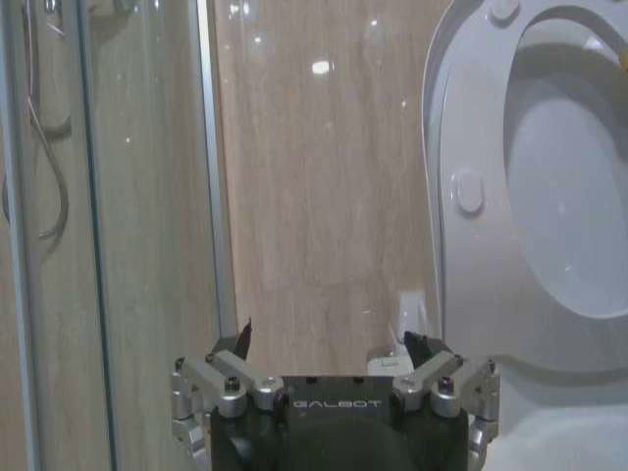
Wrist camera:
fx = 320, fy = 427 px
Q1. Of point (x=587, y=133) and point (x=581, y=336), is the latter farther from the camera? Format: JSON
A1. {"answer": false}

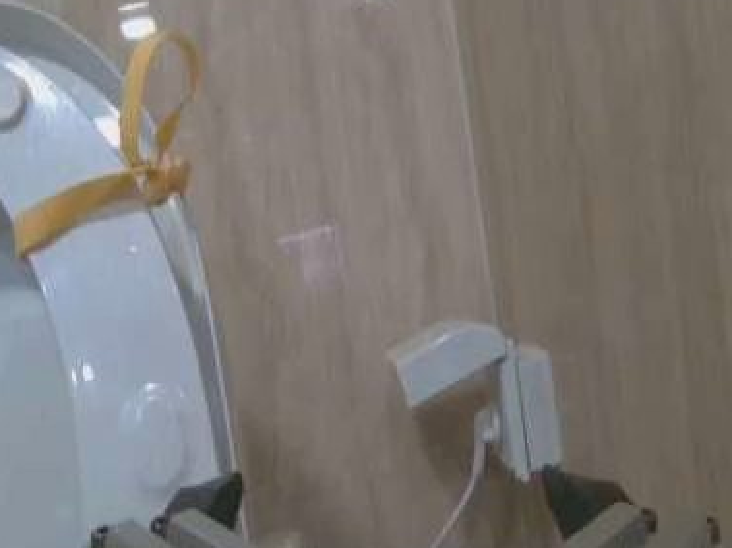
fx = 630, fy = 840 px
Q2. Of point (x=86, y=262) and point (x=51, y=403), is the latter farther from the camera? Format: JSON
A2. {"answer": true}

